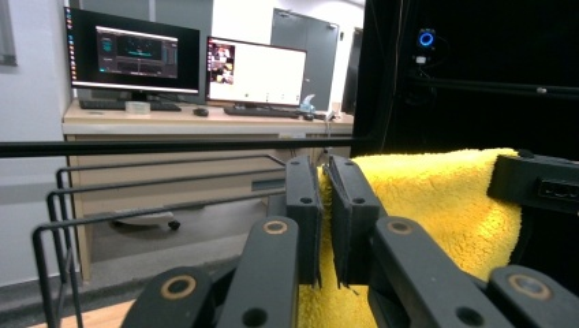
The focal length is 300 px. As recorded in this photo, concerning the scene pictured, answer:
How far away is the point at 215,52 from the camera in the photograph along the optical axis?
1636mm

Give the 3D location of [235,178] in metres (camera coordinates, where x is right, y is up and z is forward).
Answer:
(-0.280, -0.079, 1.565)

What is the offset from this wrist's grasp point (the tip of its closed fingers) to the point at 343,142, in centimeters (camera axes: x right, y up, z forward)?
(26.1, 10.8, 135.1)

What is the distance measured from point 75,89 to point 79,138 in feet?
1.727

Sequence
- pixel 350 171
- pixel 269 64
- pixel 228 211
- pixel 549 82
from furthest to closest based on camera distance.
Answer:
pixel 228 211
pixel 269 64
pixel 549 82
pixel 350 171

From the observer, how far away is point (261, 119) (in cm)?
158.7

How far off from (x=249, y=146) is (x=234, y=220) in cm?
95.0

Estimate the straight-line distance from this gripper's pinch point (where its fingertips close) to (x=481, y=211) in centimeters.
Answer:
10.6

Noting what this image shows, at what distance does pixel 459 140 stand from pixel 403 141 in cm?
28.4

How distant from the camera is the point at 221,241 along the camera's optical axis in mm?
1736

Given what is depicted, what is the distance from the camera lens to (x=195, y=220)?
1.933 metres

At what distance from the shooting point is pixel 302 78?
1.912 metres

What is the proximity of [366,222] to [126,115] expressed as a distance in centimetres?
141.1

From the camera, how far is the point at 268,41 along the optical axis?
4642mm

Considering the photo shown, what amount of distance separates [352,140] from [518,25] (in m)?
0.786

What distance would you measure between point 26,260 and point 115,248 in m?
0.430

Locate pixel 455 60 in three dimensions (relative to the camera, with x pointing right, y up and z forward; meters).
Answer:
(0.768, 0.472, 1.351)

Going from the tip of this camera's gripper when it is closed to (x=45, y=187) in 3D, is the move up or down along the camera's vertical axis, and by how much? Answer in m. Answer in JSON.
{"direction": "down", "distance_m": 0.087}

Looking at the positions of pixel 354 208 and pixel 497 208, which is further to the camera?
pixel 497 208

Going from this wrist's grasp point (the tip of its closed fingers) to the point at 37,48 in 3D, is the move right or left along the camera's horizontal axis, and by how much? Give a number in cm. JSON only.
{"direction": "left", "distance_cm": 86.1}

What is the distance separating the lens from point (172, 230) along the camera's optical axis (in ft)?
5.851

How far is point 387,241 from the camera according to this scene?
6.4 cm

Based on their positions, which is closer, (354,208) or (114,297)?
(354,208)

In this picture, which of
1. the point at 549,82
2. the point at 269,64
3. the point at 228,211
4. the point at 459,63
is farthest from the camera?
the point at 228,211

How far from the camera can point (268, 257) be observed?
59 mm

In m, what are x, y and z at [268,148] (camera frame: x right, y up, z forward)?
(-0.083, 0.062, 1.225)
